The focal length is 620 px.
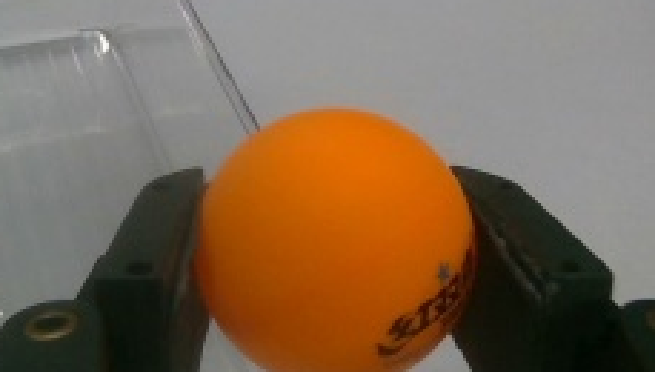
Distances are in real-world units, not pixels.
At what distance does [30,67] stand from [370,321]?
0.23m

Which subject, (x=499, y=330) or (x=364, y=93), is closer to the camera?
(x=499, y=330)

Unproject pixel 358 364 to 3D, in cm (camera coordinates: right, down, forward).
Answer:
(0.3, 2.0, 7.1)

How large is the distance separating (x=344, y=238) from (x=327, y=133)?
13mm

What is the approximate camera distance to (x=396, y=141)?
0.245 ft

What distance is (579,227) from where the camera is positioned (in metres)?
0.28

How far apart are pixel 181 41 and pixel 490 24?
0.21 metres

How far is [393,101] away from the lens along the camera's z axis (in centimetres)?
29.4

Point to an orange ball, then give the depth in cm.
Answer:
(333, 247), 6.7 cm

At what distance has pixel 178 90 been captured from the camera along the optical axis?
21.8 cm

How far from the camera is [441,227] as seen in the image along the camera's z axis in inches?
2.78

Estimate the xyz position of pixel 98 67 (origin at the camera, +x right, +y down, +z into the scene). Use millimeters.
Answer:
(-100, -52, 260)

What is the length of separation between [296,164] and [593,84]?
1.021ft

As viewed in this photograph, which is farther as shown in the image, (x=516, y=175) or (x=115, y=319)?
(x=516, y=175)

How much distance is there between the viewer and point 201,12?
29.7 centimetres

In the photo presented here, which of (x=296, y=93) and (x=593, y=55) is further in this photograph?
(x=593, y=55)

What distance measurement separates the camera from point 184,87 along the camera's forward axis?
211 mm

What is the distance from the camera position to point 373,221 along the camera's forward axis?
0.221 ft
